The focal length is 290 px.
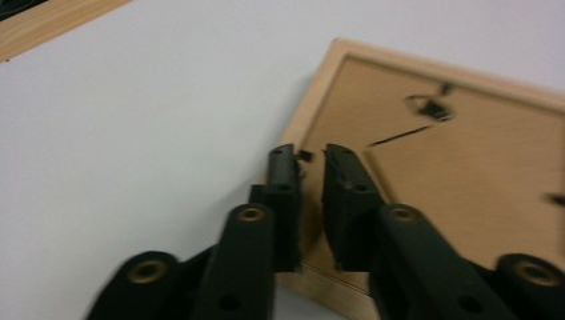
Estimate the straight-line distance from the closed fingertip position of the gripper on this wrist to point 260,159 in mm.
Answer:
50

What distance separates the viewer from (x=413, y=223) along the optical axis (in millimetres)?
67

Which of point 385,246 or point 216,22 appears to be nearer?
point 385,246

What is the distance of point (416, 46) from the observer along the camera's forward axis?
0.186m

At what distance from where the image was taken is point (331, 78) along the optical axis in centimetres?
14.1

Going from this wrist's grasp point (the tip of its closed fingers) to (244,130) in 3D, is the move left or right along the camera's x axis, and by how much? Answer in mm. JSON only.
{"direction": "left", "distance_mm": 31}

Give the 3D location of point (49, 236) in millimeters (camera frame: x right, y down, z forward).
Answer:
(-119, 39, 147)

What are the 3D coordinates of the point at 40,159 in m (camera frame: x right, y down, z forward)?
(-0.143, -0.001, 0.170)

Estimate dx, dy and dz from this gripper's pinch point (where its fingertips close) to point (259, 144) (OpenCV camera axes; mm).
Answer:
(-23, -16, 48)

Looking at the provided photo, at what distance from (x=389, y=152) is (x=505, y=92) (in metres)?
0.054

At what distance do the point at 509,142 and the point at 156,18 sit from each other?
0.237 meters

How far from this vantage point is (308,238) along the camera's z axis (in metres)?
0.101

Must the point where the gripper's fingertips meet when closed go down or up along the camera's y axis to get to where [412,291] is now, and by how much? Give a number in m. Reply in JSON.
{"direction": "down", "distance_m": 0.017}

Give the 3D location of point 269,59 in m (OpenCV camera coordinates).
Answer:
(-0.008, -0.067, 0.191)

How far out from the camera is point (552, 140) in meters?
0.101

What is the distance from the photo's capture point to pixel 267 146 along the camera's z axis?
0.529 ft

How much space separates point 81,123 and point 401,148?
18.5 cm

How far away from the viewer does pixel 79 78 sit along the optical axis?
7.79 inches

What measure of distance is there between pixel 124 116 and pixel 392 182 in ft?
0.529

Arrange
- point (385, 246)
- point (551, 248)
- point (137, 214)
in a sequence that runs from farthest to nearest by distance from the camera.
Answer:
point (137, 214) → point (551, 248) → point (385, 246)

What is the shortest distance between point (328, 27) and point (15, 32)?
280 mm

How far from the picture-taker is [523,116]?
0.354ft

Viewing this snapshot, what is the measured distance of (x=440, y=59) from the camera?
0.179 meters

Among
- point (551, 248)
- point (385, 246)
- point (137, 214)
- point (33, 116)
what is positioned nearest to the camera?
point (385, 246)

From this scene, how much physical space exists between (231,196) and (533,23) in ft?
0.724

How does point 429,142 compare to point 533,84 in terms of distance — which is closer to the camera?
point 429,142

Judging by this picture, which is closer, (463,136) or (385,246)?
(385,246)
